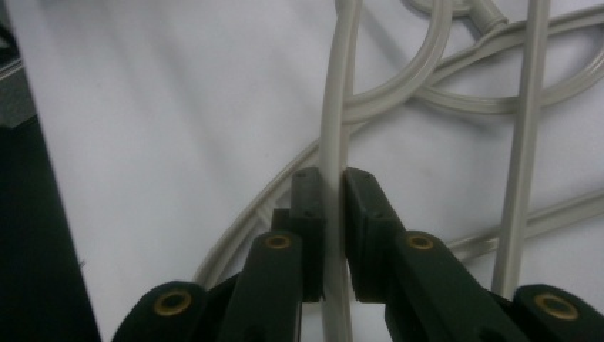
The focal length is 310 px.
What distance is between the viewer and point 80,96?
216 millimetres

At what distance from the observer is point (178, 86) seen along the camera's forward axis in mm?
205

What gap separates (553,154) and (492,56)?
0.210ft

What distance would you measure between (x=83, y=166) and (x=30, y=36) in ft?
0.41

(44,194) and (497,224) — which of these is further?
(44,194)

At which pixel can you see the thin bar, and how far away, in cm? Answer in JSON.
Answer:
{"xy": [335, 143], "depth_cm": 10.2}

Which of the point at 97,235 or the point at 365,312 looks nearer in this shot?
the point at 365,312

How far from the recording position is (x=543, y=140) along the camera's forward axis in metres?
0.16

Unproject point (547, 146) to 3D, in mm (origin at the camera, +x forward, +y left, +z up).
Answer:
(160, -128, 13)

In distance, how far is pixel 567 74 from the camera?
0.17m

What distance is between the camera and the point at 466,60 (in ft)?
0.57

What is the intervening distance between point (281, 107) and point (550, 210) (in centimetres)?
15.1

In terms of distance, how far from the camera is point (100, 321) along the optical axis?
0.560 feet

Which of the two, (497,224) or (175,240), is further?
(175,240)

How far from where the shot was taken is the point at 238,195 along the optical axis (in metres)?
0.18

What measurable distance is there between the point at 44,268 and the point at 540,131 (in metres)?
0.32

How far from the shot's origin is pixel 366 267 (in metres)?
0.07

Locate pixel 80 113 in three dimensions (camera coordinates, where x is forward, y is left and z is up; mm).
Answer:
(212, 152, 40)
